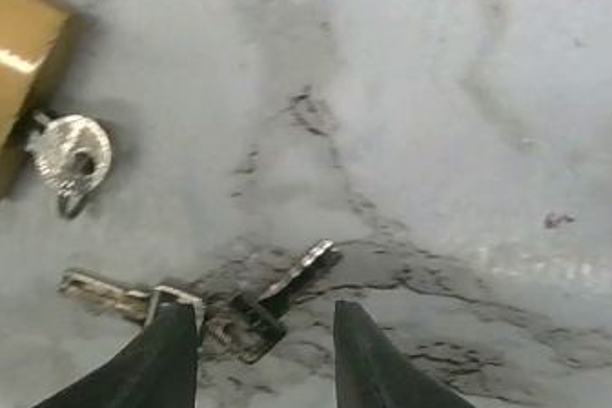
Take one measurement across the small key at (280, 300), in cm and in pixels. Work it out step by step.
Physical size ≈ 3.9 cm
Opposite edges: (222, 344), (339, 257)
Size in the image = √((339 - 222)² + (344 - 257)²) = 146 px
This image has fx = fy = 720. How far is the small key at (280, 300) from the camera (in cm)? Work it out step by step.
Depth = focal length · physical size / size in the image = 720 · 3.9 / 146 = 19.2 cm
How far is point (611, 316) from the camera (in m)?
0.190
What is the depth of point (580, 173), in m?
0.181
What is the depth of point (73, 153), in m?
0.172
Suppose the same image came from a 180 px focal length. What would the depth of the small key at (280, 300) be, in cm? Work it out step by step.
Depth = focal length · physical size / size in the image = 180 · 3.9 / 146 = 4.8 cm
